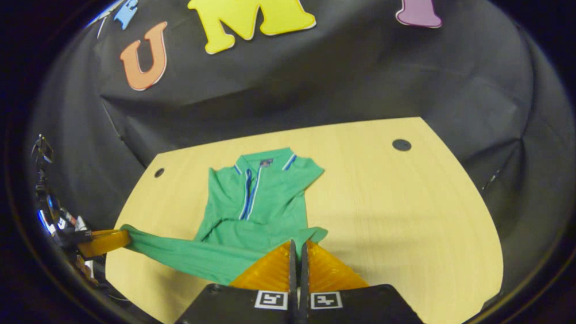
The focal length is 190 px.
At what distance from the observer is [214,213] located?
0.37 m

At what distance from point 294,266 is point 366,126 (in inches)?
21.13

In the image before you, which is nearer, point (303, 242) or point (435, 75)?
point (303, 242)

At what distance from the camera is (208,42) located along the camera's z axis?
40.8cm

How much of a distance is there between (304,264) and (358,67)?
0.53 metres

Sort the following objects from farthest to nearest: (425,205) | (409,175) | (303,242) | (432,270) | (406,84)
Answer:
(406,84) > (409,175) > (425,205) > (432,270) > (303,242)

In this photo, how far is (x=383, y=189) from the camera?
1.134 feet

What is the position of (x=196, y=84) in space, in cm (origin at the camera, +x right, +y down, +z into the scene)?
(-31.8, -30.1, 52.4)

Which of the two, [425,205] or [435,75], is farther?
[435,75]

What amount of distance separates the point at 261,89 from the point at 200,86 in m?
0.22

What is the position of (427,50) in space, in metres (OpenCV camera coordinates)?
(0.383, -0.362, 0.307)

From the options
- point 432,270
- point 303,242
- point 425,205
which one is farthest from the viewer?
point 425,205

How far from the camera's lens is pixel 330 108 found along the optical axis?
0.55 metres

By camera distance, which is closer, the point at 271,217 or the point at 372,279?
the point at 372,279

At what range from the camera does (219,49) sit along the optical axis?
1.401 ft

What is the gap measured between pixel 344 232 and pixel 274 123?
1.541 feet

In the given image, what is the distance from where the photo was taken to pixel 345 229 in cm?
30.1

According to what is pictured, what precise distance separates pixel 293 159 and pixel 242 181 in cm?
14.3

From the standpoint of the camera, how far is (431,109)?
1.481 ft

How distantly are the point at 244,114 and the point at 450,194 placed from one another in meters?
0.66

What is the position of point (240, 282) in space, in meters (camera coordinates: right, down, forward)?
(-0.028, 0.076, 0.080)

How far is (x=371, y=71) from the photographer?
426 millimetres

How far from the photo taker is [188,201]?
43.7 centimetres
